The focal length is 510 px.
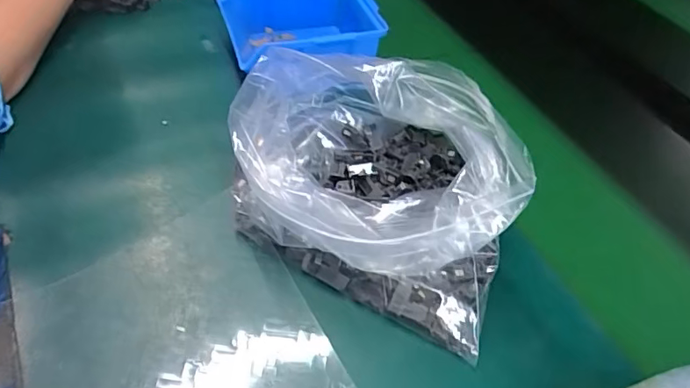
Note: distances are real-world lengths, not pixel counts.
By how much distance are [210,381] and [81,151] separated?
0.22m

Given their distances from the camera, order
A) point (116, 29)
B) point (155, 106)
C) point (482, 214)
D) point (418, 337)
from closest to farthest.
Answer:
point (482, 214) → point (418, 337) → point (155, 106) → point (116, 29)

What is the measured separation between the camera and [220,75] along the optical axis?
0.49 m

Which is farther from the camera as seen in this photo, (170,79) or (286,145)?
(170,79)

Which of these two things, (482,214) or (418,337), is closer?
(482,214)

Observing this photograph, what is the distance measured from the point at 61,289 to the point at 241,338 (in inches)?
4.66

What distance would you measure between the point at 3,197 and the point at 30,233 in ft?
0.14

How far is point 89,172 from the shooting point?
0.39 m

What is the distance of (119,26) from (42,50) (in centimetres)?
7.7

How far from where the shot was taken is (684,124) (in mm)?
550

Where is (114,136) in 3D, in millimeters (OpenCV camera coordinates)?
(-189, -47, 420)

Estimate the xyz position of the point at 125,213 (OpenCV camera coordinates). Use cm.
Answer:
(-15.9, 1.4, 37.2)

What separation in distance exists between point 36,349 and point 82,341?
2.4 cm

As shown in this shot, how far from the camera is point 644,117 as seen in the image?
0.57m

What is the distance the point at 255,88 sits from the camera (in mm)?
369

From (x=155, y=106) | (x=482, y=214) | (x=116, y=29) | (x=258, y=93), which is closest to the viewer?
(x=482, y=214)

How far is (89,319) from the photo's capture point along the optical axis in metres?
0.31

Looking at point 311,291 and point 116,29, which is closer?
point 311,291

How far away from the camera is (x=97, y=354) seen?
297 mm

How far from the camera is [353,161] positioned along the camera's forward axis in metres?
0.37

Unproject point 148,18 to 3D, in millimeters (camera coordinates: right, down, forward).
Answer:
(-205, -183, 535)

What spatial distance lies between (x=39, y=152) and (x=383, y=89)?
0.27 metres

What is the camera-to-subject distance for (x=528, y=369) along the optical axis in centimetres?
32.0
